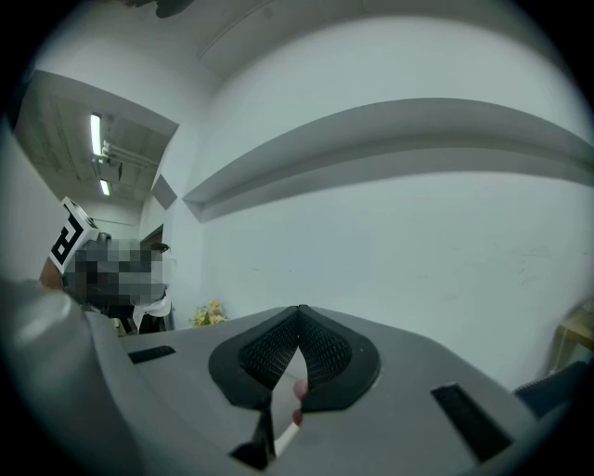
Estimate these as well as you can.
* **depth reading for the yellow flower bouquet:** 526 millimetres.
